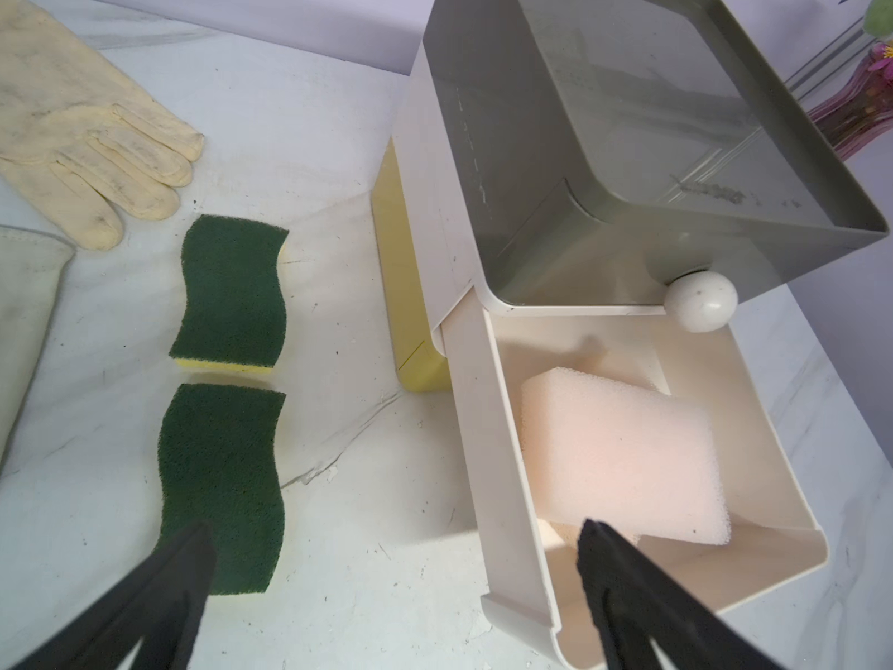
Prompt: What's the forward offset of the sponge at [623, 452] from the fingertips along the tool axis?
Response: Roughly 3.3 inches

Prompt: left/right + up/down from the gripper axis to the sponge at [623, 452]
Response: 4.5 inches to the right, then 2.1 inches down

